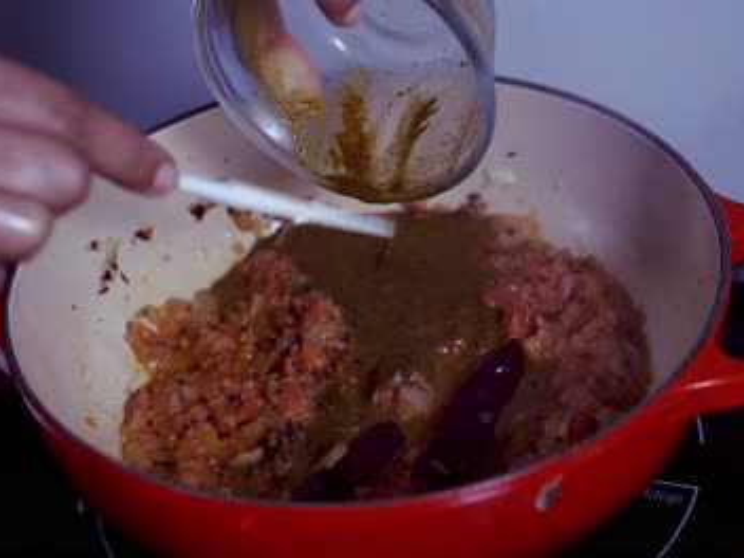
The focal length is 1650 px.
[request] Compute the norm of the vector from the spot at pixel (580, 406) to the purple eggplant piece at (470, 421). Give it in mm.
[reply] 45mm
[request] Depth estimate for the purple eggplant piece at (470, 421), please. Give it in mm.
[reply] 662mm
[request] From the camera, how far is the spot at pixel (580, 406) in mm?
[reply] 664mm
